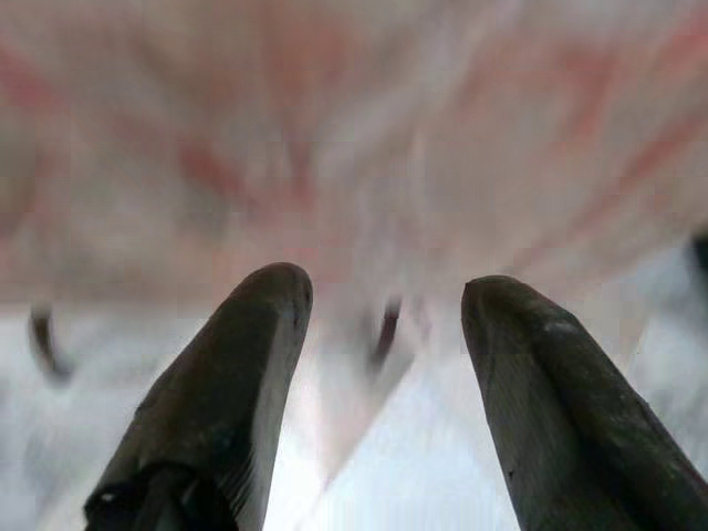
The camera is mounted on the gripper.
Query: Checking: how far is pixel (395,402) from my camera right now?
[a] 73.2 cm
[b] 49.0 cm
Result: [a]
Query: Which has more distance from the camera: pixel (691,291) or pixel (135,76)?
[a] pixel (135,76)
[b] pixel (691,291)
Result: [b]
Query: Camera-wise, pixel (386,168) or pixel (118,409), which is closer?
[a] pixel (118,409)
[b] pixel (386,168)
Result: [b]
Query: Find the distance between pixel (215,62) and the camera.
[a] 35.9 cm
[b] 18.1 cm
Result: [b]
